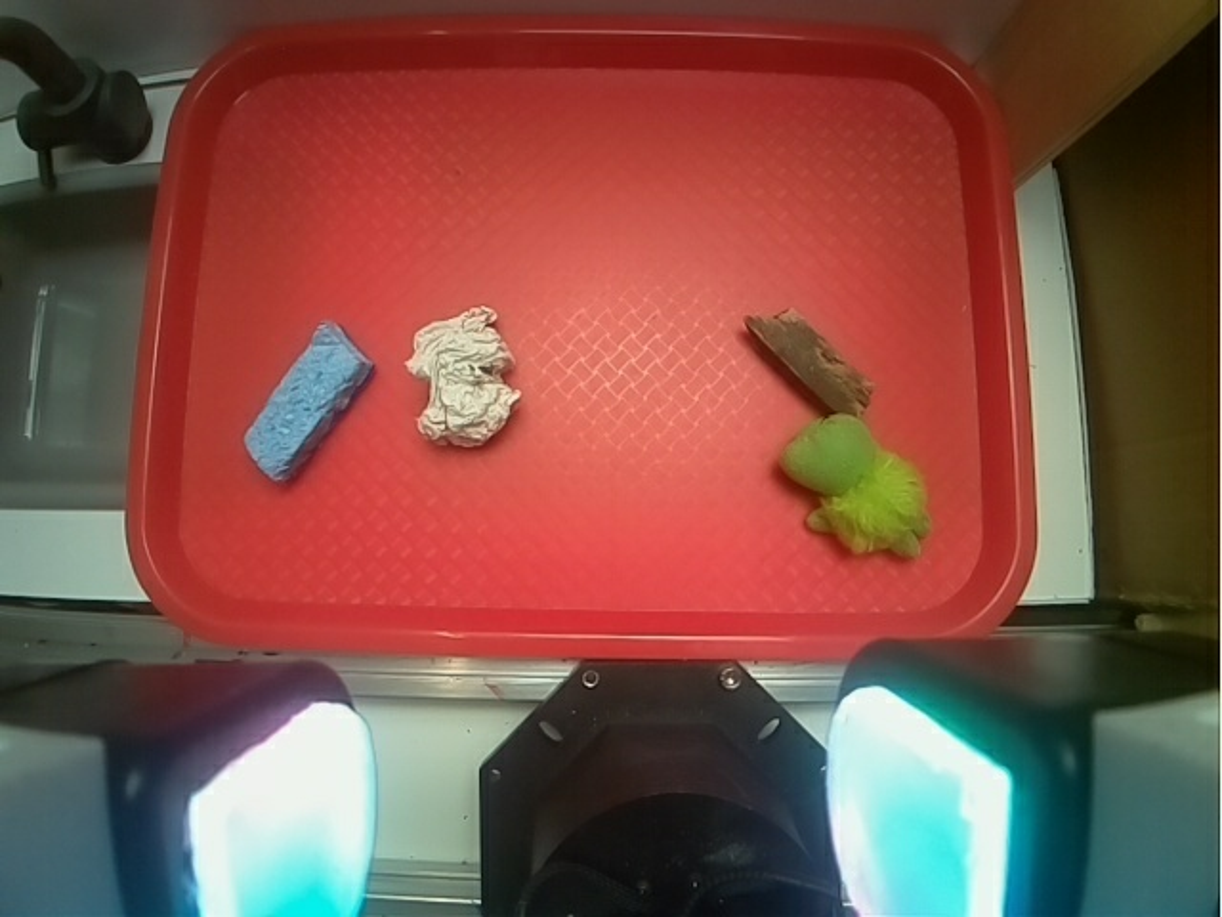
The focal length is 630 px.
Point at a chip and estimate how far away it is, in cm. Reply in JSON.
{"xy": [810, 358], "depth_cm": 28.5}
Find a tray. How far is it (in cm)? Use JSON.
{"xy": [573, 591], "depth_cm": 29.2}
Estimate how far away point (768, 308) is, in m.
0.30
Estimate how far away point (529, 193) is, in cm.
31.1
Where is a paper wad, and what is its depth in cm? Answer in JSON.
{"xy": [463, 379], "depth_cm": 28.1}
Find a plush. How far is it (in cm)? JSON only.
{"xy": [860, 484], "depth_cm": 27.5}
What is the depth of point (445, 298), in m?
0.31
